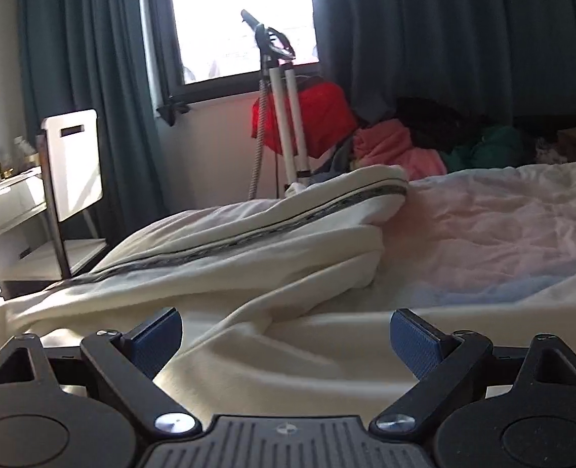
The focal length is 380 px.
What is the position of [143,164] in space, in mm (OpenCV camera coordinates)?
(-691, -330, 1690)

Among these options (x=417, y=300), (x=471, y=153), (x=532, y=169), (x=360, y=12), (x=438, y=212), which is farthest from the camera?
(x=360, y=12)

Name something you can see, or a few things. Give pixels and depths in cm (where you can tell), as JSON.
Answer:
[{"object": "cream garment", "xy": [263, 235]}, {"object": "white chair", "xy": [74, 169], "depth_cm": 117.2}, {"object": "bed", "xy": [527, 235], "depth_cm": 42.6}, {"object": "garment steamer stand", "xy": [284, 113]}]

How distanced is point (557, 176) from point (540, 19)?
145.5cm

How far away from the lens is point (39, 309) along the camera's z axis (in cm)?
33.5

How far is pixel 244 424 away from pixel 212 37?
1921 millimetres

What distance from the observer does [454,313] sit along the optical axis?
258 mm

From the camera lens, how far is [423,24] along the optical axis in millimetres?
1443

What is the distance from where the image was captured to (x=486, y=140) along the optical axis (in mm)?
1176

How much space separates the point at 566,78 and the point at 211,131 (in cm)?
188.3

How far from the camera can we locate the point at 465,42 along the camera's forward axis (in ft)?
4.749

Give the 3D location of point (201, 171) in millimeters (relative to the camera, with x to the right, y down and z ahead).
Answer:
(-419, -300, 1783)

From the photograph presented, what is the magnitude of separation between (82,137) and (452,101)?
157.2 centimetres

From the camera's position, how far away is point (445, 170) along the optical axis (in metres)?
1.194

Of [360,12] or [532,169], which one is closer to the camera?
[532,169]

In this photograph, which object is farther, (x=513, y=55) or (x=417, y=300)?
(x=513, y=55)

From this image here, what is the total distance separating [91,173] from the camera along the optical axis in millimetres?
1286

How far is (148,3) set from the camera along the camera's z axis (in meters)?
1.542
